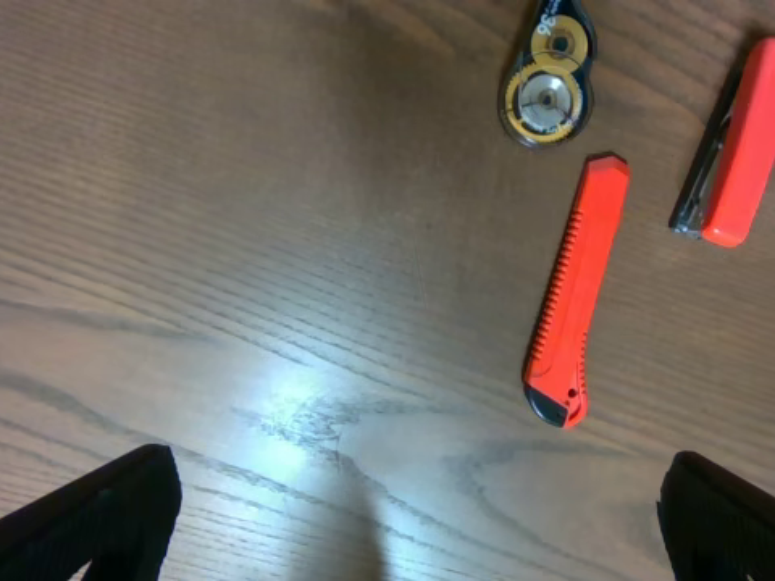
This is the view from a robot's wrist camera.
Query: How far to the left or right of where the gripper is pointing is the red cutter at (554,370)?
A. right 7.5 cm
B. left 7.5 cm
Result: A
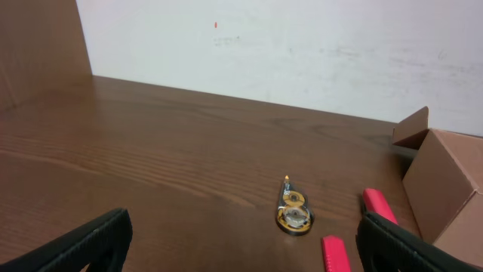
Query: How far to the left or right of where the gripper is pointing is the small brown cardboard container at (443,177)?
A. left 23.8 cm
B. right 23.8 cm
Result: B
